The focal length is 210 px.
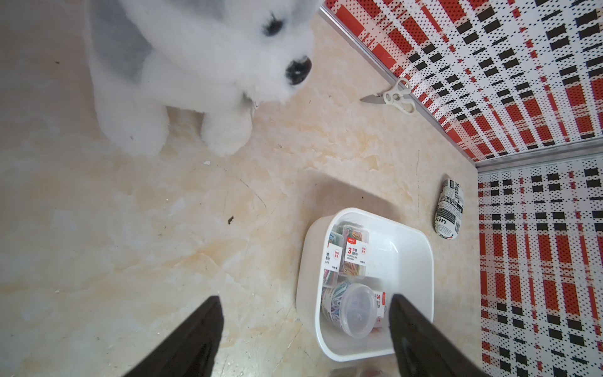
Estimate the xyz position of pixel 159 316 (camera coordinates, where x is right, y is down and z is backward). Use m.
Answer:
(-0.140, 0.117, -0.204)

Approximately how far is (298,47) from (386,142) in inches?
14.58

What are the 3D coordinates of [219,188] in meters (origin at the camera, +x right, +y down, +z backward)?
(-0.100, 0.002, -0.248)

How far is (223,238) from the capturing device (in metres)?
0.24

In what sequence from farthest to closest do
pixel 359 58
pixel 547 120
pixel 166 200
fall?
pixel 547 120, pixel 359 58, pixel 166 200

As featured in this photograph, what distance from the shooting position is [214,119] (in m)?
0.21

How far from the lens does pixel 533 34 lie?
0.40m

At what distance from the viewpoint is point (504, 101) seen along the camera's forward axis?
1.771ft

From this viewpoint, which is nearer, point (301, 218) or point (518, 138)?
point (301, 218)

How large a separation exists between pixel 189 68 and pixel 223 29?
3.5 centimetres

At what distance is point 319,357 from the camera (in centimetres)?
29.5

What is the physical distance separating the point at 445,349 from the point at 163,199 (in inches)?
9.61

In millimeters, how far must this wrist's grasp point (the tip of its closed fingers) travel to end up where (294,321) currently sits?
219

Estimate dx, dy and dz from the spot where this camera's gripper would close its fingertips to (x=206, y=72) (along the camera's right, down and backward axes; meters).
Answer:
(-0.053, -0.108, -0.020)

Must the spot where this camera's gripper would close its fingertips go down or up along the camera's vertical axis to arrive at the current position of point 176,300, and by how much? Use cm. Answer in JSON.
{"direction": "down", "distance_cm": 5.7}

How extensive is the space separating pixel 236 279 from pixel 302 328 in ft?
0.38

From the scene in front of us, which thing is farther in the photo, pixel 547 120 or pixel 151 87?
pixel 547 120

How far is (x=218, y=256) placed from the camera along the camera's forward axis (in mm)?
239

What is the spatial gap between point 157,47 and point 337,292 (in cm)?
29.6

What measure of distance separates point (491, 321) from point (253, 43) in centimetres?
90.9

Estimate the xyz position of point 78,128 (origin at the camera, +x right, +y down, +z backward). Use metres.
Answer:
(-0.201, -0.048, -0.188)

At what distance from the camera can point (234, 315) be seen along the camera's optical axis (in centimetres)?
24.0

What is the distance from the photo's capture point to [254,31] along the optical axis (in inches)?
3.87

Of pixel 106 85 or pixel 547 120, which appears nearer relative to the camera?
pixel 106 85

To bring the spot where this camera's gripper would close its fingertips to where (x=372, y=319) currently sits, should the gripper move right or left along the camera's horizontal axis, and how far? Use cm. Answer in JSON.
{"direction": "right", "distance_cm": 9.0}

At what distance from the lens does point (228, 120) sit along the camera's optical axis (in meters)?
0.21

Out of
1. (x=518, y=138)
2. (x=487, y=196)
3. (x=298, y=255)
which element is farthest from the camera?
(x=487, y=196)
